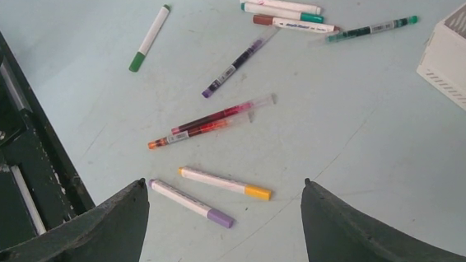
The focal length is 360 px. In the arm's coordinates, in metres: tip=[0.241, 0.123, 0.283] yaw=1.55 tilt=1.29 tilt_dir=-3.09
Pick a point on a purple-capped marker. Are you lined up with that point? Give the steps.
Purple-capped marker: pixel (216, 215)
Going straight down, the gripper lands at: (284, 253)
Offset right in the image ≈ -0.078 m
Offset up in the image ≈ 0.045 m
Image right, in the arm's axes = (cos(yaw), sin(yaw)) = (cos(1.55), sin(1.55)) = (0.021, 1.000)
Image up, in the arm's axes = (-sin(yaw), cos(yaw)) = (-1.000, 0.021)
Move = offset right × image right + offset up × image up = -0.078 × (0.021, 1.000) + 0.045 × (-1.000, 0.021) = (-0.047, -0.077) m
New position = tip + move = (0.241, 0.123) + (-0.047, -0.077) = (0.194, 0.046) m
Length of the move = √((-0.047)² + (-0.077)²) = 0.090 m
Lined up (within 0.02 m)? 0.090 ≥ 0.02, so no
